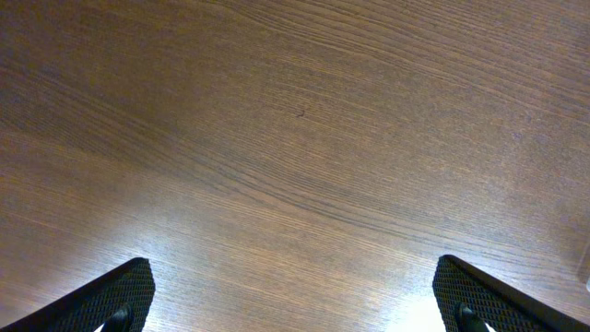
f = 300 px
Question: How far into the scene is pixel (139,28), counting from the camera?
Answer: The estimated depth of pixel (139,28) from the camera is 29.3 centimetres.

Question: How far into the scene is pixel (315,143), counting from the camera?
Answer: The estimated depth of pixel (315,143) from the camera is 30.4 centimetres.

Question: How far into the scene is pixel (75,110), counting from the camera?
Answer: The estimated depth of pixel (75,110) from the camera is 31.2 centimetres.

Question: How far into the scene is pixel (147,262), counting from the camera?
Answer: The estimated depth of pixel (147,262) from the camera is 9.5 centimetres.

Question: How far into the scene is pixel (556,16), counting from the camera?
Answer: The estimated depth of pixel (556,16) from the camera is 26.9 centimetres.

Question: How far into the scene is pixel (80,165), counting from the camera?
Answer: The estimated depth of pixel (80,165) from the camera is 32.3 centimetres.

Question: Determine whether pixel (377,303) is positioned at a distance of less than 10 centimetres from the camera.
Answer: Nope

Question: Calculate the distance from pixel (139,28) to pixel (556,16).
Answer: Straight-line distance, pixel (139,28) to pixel (556,16): 39.1 centimetres.

